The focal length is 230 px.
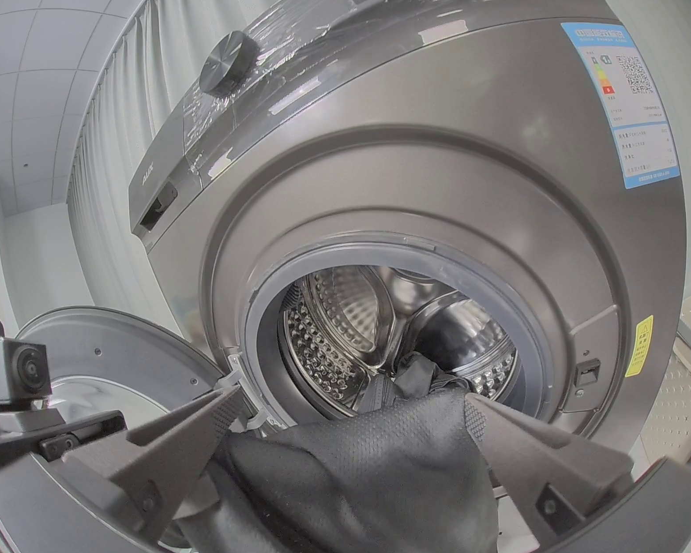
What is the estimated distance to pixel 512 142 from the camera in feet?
0.325

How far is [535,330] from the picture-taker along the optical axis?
12.9 cm

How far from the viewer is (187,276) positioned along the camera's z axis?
249 mm

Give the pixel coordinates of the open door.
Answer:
(96, 355)

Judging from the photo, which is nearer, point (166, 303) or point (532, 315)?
point (532, 315)

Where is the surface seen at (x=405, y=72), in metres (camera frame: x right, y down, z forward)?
(0.035, -0.120, 0.105)

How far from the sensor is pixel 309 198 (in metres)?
0.169

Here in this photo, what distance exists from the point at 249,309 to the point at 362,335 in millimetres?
362

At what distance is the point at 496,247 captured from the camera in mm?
129

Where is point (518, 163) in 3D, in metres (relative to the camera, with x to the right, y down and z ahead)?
(0.098, -0.064, 0.103)

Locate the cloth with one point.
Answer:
[351, 488]

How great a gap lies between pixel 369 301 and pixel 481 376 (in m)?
0.299

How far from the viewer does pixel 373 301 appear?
19.59 inches

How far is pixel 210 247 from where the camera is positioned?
218 millimetres

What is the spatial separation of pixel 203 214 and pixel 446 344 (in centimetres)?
51.3

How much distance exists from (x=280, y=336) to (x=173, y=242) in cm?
18.7

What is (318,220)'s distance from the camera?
174mm

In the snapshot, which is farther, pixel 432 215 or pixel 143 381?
pixel 143 381
